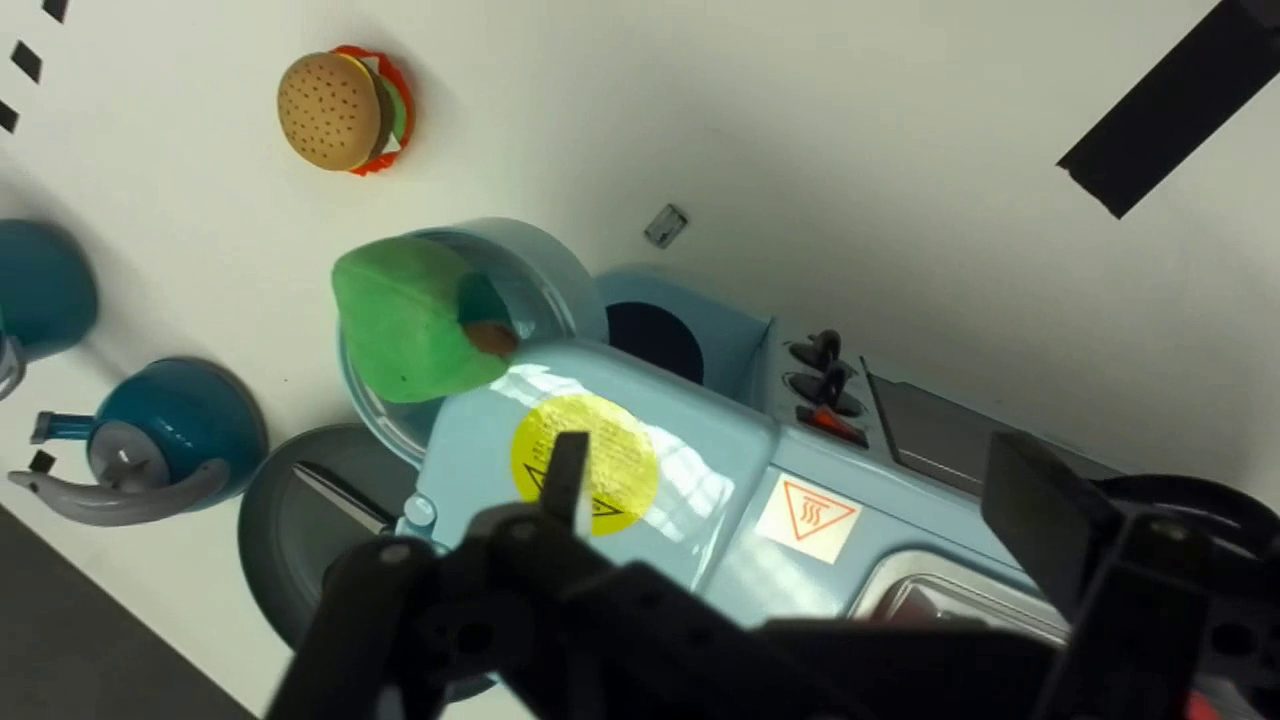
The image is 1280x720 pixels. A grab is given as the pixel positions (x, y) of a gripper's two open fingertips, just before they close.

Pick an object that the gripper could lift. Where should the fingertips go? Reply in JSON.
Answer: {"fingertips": [[341, 36], [356, 186]]}

